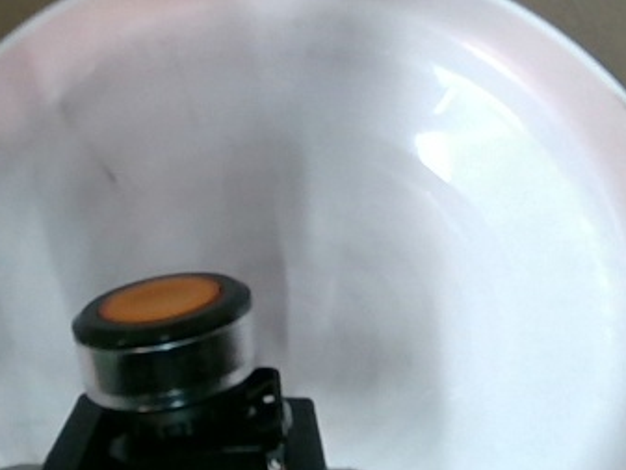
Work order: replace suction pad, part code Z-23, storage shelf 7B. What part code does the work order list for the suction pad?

Z-23

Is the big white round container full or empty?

It looks empty, apart from the device seen in front of it.

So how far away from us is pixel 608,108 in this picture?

Looks like 145 millimetres.

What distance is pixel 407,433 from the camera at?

Roughly 177 millimetres.

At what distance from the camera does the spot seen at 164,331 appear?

The depth is 130 millimetres.

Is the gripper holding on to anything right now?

Nothing that I can see.

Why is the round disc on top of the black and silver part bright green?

It's orange, not green.

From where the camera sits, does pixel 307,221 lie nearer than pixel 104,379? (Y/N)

N.

